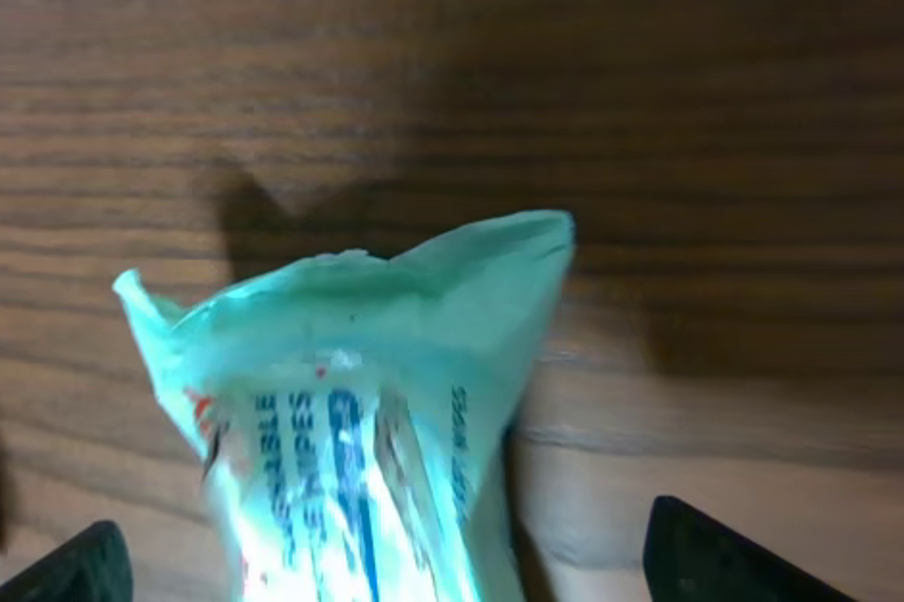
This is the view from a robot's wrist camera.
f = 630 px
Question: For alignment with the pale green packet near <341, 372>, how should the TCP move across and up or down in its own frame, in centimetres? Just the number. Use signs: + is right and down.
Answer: [-0.4, -2.9]

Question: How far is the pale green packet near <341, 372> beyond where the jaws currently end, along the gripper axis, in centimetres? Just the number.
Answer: 0.9

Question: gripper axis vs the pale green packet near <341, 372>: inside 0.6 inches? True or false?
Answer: false

